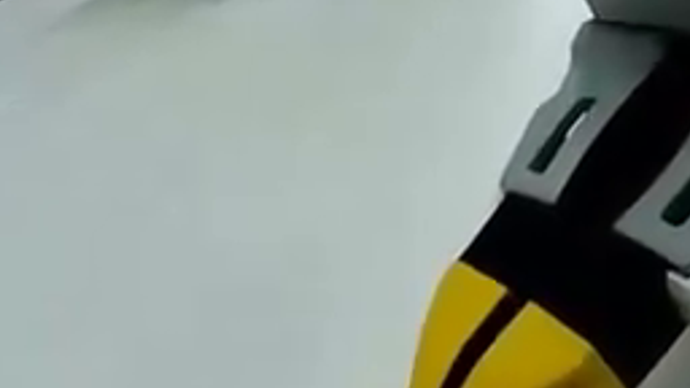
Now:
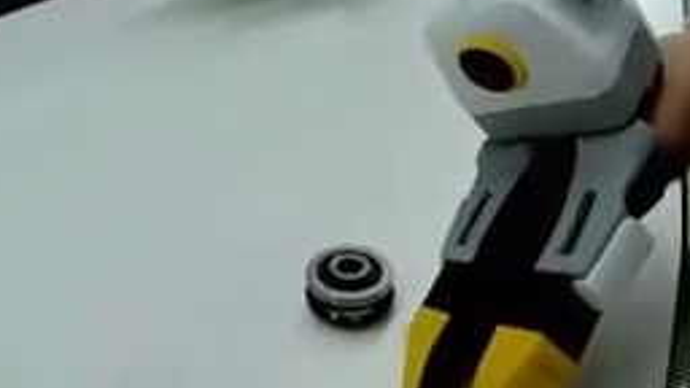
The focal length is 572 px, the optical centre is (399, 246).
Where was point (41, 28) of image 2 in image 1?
out of view
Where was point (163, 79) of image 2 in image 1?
[73, 98]
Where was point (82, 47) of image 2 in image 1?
out of view
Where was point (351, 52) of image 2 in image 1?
[322, 25]
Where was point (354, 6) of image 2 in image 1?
out of view
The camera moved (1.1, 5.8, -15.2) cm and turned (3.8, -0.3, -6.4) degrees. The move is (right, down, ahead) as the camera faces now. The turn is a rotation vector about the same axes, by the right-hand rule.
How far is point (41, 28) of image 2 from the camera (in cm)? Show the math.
Same point in image 1: out of view, so can't triangulate
Estimated depth ≈ 74.9 cm
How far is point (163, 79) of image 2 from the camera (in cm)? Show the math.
Same point in image 1: (73, 98)
Lens distortion: too large to triangulate
Estimated depth ≈ 53.0 cm
